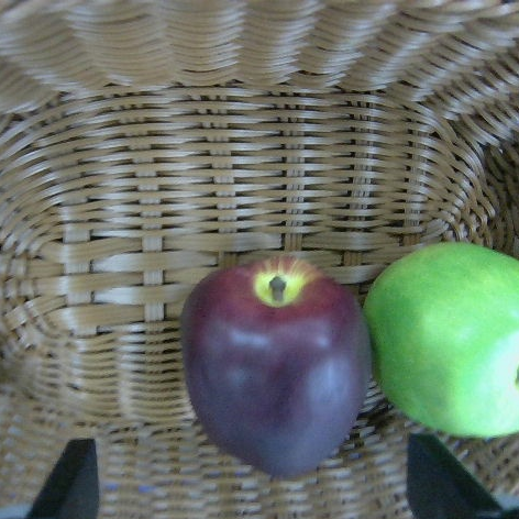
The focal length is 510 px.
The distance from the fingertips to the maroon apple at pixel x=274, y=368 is 3.3 centimetres.
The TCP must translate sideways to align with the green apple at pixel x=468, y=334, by 8.6 centimetres right.
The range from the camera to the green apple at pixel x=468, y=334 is 19.5 centimetres.
